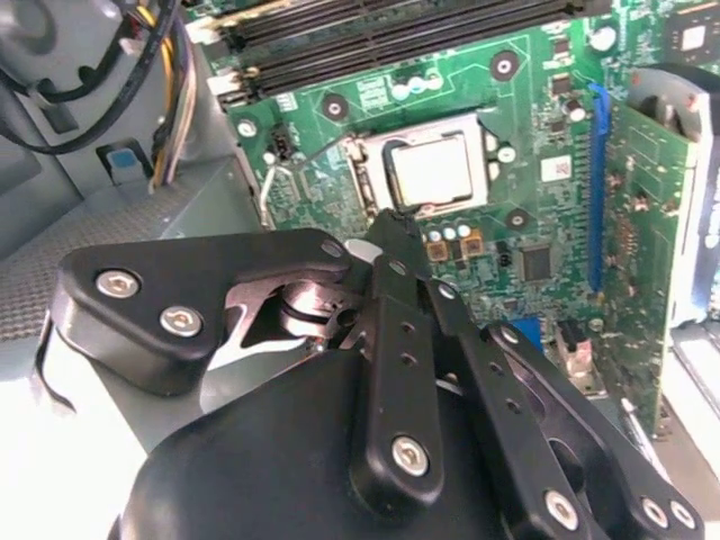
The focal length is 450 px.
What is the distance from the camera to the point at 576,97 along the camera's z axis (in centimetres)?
19.3

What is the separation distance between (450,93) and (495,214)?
6.6 cm

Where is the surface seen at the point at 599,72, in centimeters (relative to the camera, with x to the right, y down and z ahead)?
(10.2, -8.3, 18.6)

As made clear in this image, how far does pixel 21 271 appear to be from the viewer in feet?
0.574

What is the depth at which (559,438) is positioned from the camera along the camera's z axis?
0.102 m

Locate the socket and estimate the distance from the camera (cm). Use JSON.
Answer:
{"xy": [366, 169], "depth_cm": 21.3}

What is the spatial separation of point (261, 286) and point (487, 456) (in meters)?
0.056

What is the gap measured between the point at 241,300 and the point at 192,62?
0.505 ft

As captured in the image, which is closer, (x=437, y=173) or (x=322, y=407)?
(x=322, y=407)

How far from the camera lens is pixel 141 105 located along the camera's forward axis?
0.223m

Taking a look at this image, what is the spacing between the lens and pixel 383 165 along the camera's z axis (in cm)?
21.1

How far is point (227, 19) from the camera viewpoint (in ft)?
0.533

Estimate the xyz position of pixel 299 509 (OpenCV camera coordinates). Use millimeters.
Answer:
(-8, 32, 58)

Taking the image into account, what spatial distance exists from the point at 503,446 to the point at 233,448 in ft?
0.143

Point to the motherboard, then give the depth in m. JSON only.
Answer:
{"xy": [540, 125], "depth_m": 0.201}

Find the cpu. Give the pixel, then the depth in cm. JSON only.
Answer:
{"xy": [438, 171], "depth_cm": 21.1}

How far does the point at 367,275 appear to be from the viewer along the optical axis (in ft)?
0.402

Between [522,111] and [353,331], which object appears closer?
[353,331]

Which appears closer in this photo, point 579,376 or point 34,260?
point 34,260

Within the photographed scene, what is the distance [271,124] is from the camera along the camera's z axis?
212mm
